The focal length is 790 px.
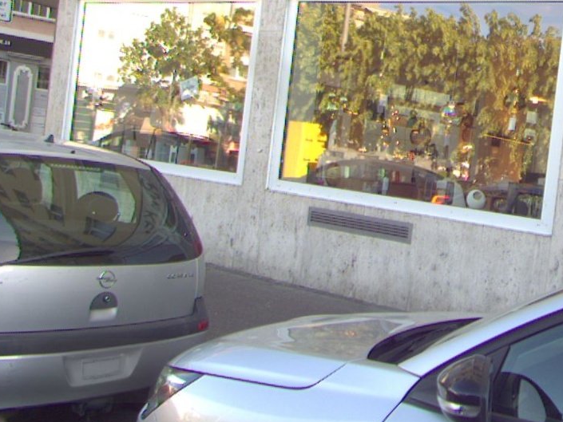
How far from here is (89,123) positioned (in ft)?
36.4

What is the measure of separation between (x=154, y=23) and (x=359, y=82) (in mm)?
9050

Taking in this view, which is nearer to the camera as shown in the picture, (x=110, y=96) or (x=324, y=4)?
(x=324, y=4)

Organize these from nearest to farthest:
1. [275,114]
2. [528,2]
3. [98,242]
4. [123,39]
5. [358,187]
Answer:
1. [98,242]
2. [528,2]
3. [275,114]
4. [358,187]
5. [123,39]

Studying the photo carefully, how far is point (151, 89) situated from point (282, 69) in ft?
12.6

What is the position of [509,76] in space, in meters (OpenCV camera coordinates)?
(3.56, -2.04, 11.95)

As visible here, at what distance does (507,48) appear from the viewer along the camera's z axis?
11783 mm

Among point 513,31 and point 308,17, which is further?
point 513,31

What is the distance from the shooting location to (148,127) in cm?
1015

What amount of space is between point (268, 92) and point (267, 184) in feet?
3.06

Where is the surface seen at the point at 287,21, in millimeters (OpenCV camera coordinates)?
(78, -1910, 8358)

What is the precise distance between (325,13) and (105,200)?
17.2 feet

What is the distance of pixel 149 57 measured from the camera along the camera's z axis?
462 inches

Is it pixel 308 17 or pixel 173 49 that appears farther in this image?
pixel 173 49

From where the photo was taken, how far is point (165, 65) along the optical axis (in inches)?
469

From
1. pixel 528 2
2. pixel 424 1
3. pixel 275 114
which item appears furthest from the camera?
pixel 275 114

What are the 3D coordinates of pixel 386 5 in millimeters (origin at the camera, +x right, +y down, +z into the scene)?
(1033, -1963, 7707)

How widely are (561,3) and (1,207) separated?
4617 millimetres

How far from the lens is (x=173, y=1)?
9583 mm

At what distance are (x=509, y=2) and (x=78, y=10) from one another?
619cm

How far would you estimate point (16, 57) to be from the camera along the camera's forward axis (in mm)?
27583

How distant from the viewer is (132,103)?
1159 cm

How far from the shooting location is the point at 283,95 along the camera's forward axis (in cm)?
841
